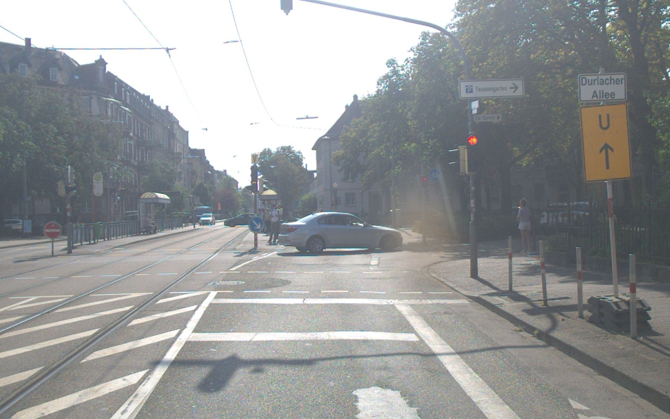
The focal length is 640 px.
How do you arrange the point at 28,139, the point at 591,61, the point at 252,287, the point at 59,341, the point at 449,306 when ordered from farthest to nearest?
the point at 28,139, the point at 591,61, the point at 252,287, the point at 449,306, the point at 59,341

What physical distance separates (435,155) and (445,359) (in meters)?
27.5

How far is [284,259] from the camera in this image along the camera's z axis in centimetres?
2100

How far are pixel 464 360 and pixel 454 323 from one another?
212 centimetres

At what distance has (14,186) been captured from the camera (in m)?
52.3

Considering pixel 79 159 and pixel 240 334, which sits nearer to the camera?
pixel 240 334

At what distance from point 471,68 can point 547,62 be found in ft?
8.57

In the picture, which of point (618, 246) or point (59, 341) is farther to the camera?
point (618, 246)

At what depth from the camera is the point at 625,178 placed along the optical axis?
781 cm

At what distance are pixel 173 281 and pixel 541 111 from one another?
1257 centimetres

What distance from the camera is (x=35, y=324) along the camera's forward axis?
917 centimetres

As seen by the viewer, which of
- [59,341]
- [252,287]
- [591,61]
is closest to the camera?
[59,341]

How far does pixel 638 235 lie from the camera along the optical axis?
1359 centimetres

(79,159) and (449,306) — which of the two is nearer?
(449,306)

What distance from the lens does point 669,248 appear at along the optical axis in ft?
37.3

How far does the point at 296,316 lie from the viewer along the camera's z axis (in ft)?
31.8

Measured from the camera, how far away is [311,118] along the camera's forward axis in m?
49.0

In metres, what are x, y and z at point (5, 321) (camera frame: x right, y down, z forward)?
(-4.89, 1.58, 9.69)

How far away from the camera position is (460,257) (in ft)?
68.6

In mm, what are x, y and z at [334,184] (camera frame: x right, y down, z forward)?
(-26, -2591, 69403)

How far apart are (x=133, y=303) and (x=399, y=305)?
4.56m

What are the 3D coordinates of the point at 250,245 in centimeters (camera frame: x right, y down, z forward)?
(-383, 157, 2930)

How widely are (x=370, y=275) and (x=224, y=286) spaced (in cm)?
379
